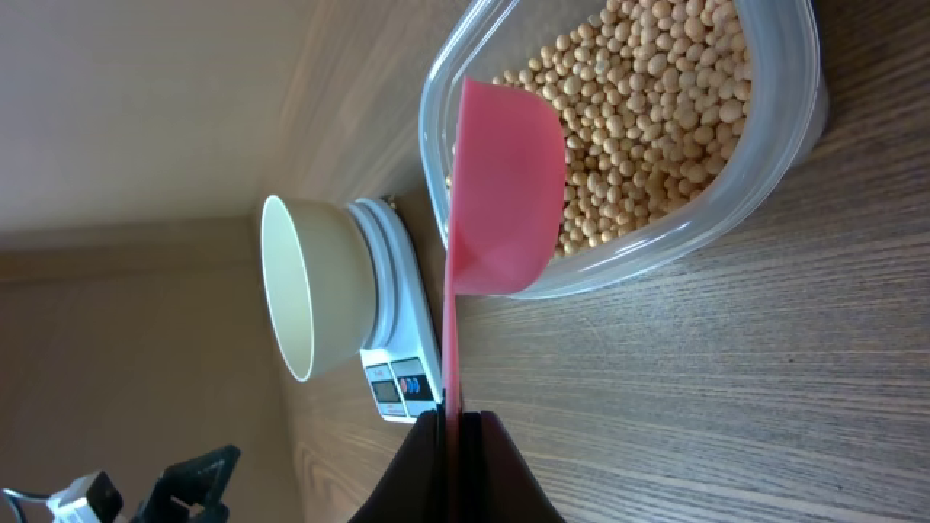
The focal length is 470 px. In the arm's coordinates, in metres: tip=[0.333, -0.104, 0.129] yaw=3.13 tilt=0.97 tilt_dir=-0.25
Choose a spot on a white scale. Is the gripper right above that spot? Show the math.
White scale: pixel (398, 353)
Spot straight below the gripper: (779, 305)
Error right in the image ≈ -0.288 m
Error up in the image ≈ -0.123 m
Image right, in the arm's axes = (cos(yaw), sin(yaw)) = (cos(3.13), sin(3.13)) = (-1.000, 0.012)
Image up, in the arm's axes = (-sin(yaw), cos(yaw)) = (-0.012, -1.000)
Move = error right * image right + error up * image up = -0.288 * (-1.000, 0.012) + (-0.123) * (-0.012, -1.000) = (0.289, 0.120) m
Target = tip + move = (0.333, -0.104) + (0.289, 0.120) = (0.622, 0.016) m
Length of the move = sqrt(0.289^2 + 0.120^2) = 0.313 m
Lined up (within 0.02 m)? 0.313 >= 0.02, so no
